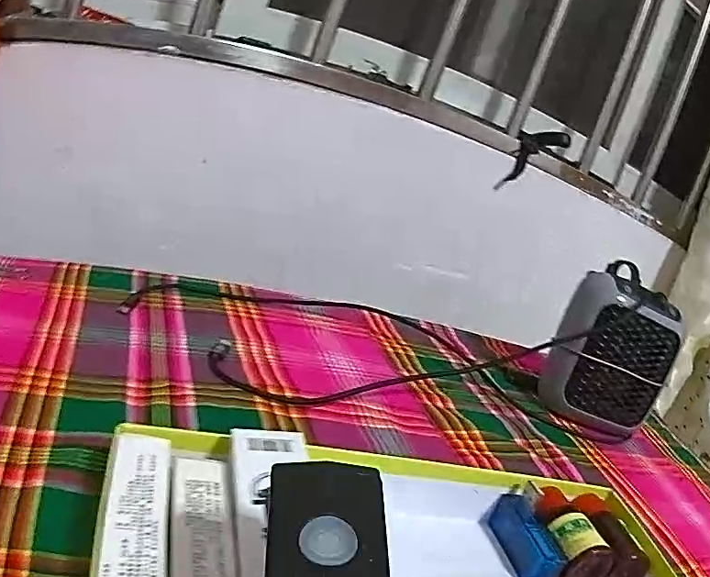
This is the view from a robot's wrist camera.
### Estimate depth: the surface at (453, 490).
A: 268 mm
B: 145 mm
A

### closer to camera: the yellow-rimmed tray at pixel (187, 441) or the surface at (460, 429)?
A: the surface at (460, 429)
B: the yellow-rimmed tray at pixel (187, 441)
B

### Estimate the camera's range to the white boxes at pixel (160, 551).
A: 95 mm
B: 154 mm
B

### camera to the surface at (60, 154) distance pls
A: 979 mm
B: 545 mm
B

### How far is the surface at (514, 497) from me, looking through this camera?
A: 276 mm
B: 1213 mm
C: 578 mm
A

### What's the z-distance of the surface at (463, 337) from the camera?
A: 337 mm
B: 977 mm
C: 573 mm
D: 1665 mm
C

